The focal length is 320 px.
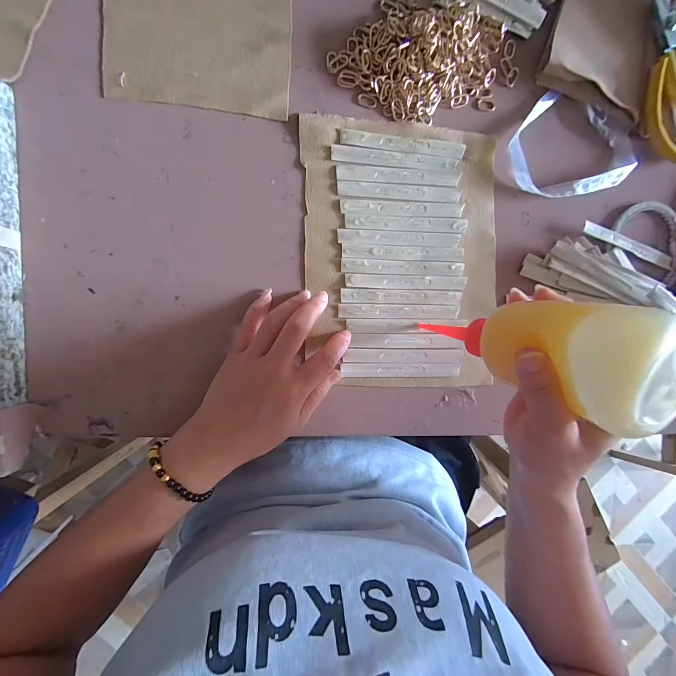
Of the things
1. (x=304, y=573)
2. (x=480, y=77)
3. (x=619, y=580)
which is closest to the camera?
(x=304, y=573)

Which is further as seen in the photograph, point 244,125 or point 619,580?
point 619,580

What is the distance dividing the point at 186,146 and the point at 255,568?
1.067 feet

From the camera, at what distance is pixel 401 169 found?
0.295 m

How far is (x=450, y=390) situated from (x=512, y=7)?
13.75 inches

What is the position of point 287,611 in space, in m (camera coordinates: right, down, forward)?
(-0.028, 0.155, 0.183)

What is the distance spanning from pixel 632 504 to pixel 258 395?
4.926 ft

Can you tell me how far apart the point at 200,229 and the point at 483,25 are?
0.312 m

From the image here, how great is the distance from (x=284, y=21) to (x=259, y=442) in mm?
352

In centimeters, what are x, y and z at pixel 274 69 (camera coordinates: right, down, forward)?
(-5.5, -23.1, 27.8)

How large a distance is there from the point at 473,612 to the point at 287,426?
17.0cm

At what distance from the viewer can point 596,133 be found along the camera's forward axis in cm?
31.4

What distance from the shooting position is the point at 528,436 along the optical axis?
0.691 ft

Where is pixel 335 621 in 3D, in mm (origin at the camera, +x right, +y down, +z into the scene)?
(-1, 162, 184)

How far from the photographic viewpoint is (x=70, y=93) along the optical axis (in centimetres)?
25.7

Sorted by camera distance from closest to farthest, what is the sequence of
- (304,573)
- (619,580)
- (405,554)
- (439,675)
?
1. (439,675)
2. (304,573)
3. (405,554)
4. (619,580)

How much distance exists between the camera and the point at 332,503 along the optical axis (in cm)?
28.5

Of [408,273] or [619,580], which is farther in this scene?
[619,580]

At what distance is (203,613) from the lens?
0.180 meters

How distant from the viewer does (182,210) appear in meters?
0.277

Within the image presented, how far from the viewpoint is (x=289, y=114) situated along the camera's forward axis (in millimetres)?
281

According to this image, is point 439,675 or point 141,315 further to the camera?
point 141,315

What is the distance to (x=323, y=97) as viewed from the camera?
0.936 feet
